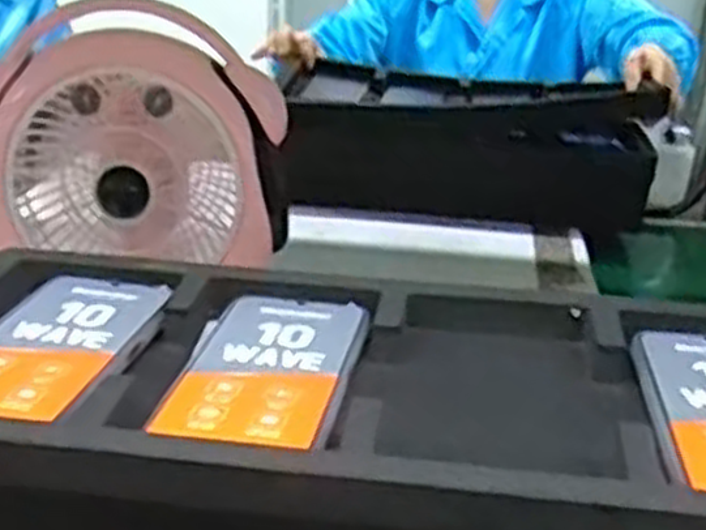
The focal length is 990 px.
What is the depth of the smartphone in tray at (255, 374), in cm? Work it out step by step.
Opposite edges: (146, 431), (367, 312)
True size ~ 12.6 cm
Size in the image = sqrt((367 - 146)**2 + (431 - 312)**2) = 251 px
Distance = focal length * true size / size in the image = 990 * 12.6 / 251 = 49.7 cm
